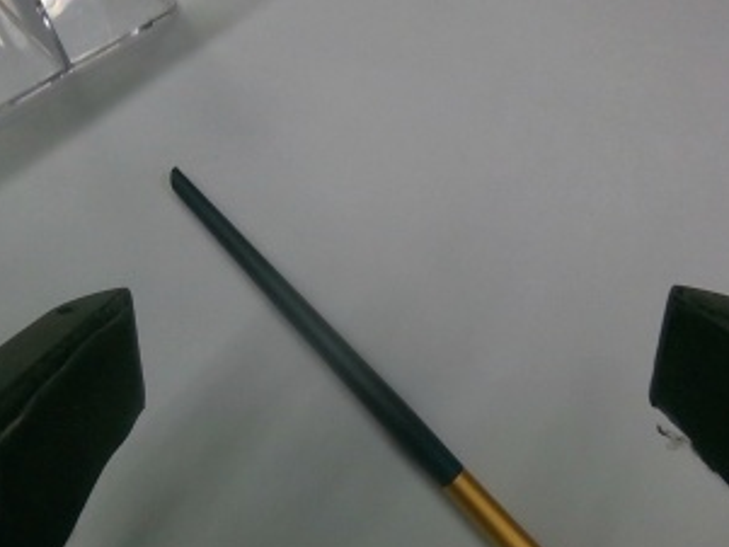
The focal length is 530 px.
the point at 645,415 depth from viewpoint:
14.8 centimetres.
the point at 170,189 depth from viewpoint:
14.6 centimetres.
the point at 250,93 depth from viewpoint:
16.2 centimetres.
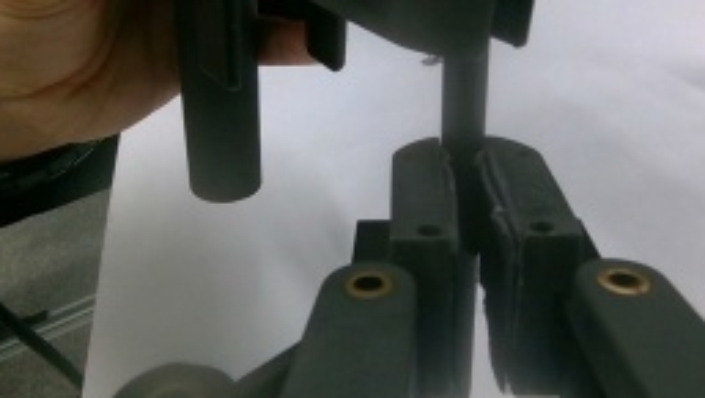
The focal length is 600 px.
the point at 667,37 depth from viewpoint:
31.6 centimetres.
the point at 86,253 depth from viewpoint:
162.5 centimetres.
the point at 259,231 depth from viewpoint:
28.0 centimetres.
